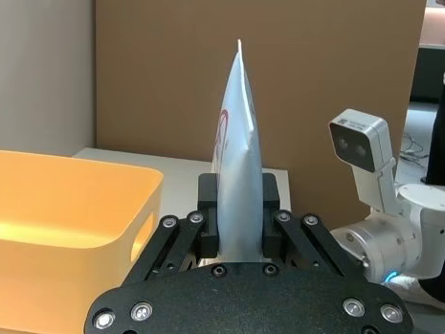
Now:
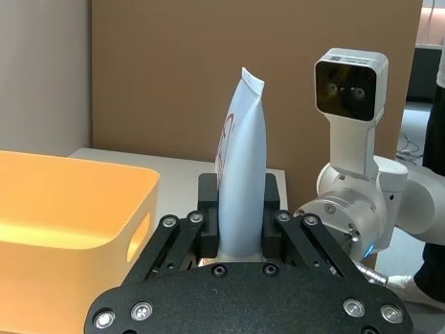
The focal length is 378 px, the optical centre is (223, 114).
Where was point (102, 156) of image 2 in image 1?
[106, 156]
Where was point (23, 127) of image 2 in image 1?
[28, 128]
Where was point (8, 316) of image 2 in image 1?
[13, 314]
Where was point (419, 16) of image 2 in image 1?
[423, 16]
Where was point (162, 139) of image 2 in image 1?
[165, 139]
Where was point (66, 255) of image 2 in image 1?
[71, 254]
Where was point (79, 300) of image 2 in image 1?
[84, 298]
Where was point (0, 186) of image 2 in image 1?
[5, 185]
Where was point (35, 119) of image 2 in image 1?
[40, 119]
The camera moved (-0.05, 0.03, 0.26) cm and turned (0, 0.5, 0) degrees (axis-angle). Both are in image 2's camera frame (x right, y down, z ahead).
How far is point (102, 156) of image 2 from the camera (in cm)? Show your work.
Same point in image 1: (106, 156)
Lens distortion: small
Corrected for the turn = (106, 156) rotated by (0, -0.5, 0) degrees = (102, 156)
Disparity in x = 102 − 102 = 0 px, too small to triangulate
Depth by eye ≈ 88.4 cm
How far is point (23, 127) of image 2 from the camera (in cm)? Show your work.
Same point in image 1: (28, 128)
Lens distortion: small
Corrected for the turn = (28, 128) rotated by (0, -0.5, 0) degrees = (24, 128)
Disparity in x = 24 − 23 = 1 px, too small to triangulate
Depth by eye ≈ 69.3 cm
